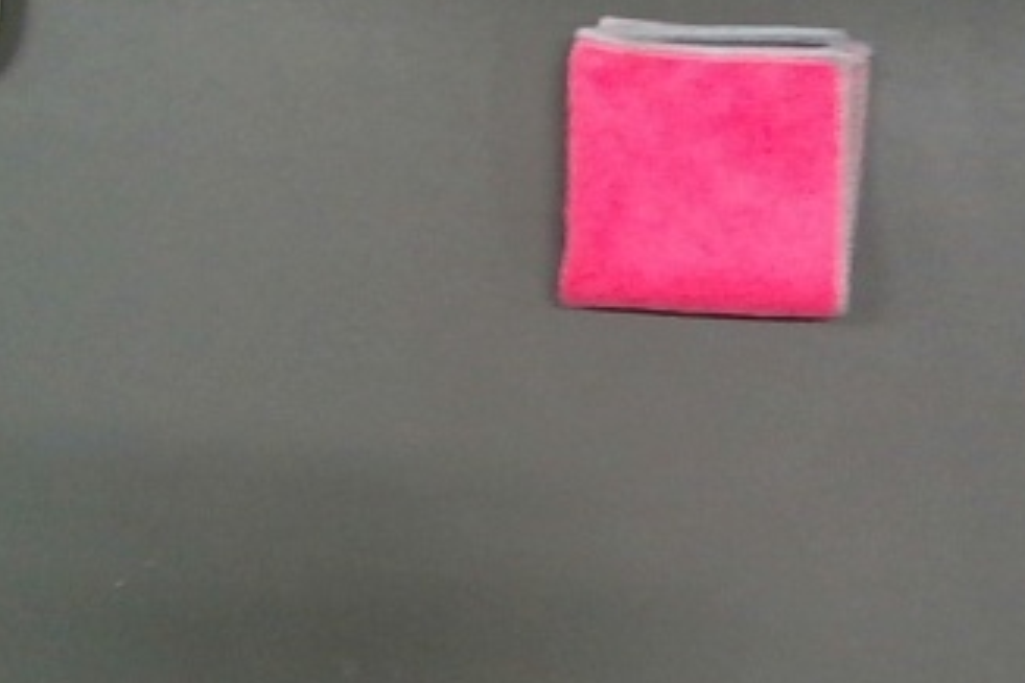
> Fingers open to 58 millimetres. Is the pink cloth near (709, 136) narrow enough for them? Return a boolean.
false
> Which side of the image should the pink cloth near (709, 136) move toward to become horizontally centred?
left
